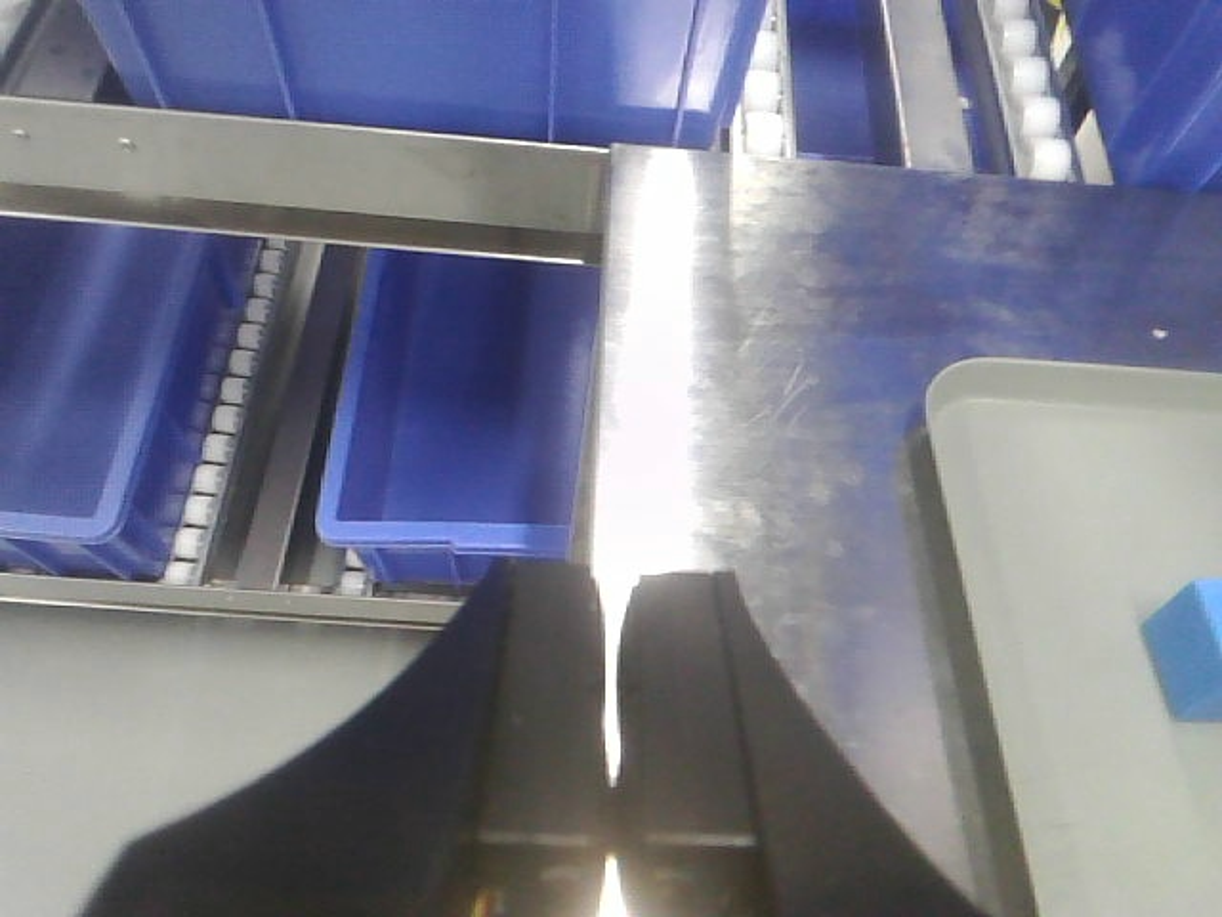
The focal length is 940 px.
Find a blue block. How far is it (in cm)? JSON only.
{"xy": [1180, 631], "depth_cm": 30.9}
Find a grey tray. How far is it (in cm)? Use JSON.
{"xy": [1079, 472], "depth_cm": 37.1}
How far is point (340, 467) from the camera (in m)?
0.800
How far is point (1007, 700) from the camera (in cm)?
30.6
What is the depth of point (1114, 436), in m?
0.383
